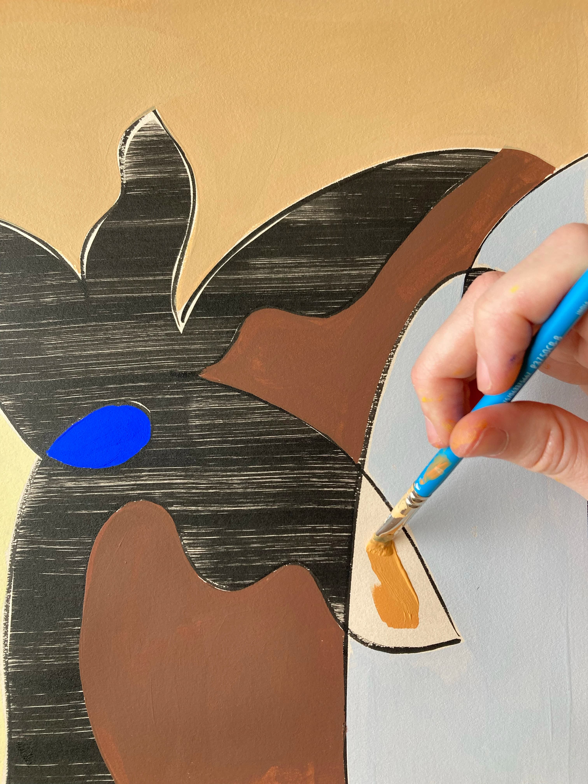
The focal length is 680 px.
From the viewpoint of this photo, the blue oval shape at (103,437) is 24.7 cm away.
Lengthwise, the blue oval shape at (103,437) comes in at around 3.9 cm.
